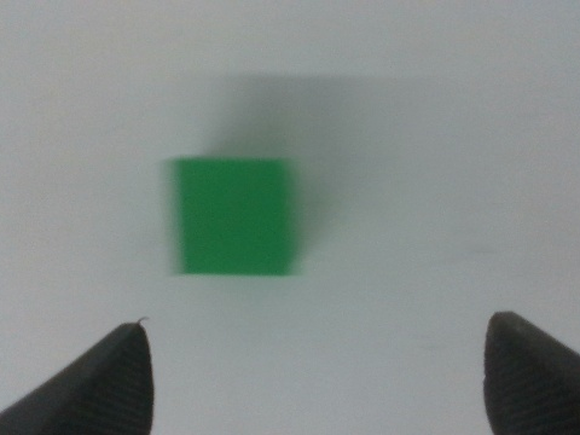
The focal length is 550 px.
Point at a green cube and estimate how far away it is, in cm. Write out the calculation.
Position in the image: (235, 218)
Endpoints: (236, 157), (236, 274)
Size in the image = 274 - 157 = 117 px
Real size: about 4.9 cm
Depth = focal length * real size / size in the image = 550 * 4.9 / 117 = 23.0 cm
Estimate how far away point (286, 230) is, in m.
0.226
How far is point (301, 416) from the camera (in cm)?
28.2
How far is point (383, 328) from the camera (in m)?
0.280
